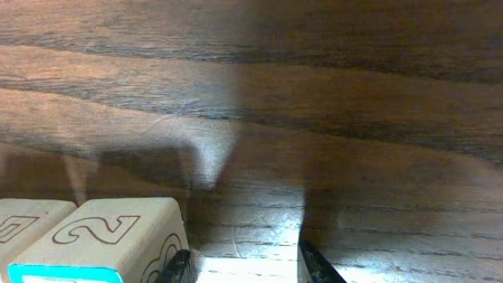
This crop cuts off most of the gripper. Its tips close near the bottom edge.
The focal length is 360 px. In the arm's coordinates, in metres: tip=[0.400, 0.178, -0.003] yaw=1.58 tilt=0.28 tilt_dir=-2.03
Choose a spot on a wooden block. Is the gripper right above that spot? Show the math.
Wooden block: at (84, 274)
Spot straight below the gripper: (241, 261)
Error right in the picture ≈ -0.025 m
Error up in the picture ≈ 0.013 m (measured in the arm's xy plane; from this camera angle, the point appears below the landing spot)
Picture right, in the arm's axes = (cos(yaw), sin(yaw)) = (cos(1.58), sin(1.58)) = (-0.009, 1.000)
Picture up, in the arm's axes = (-sin(yaw), cos(yaw)) = (-1.000, -0.009)
Move = error right · picture right + error up · picture up = -0.025 · (-0.009, 1.000) + 0.013 · (-1.000, -0.009) = (-0.013, -0.025) m
Target = tip + move = (0.400, 0.178) + (-0.013, -0.025) = (0.387, 0.153) m
Distance to move = √((-0.013)² + (-0.025)²) = 0.028 m
Lined up (within 0.02 m)? 0.028 ≥ 0.02, so no
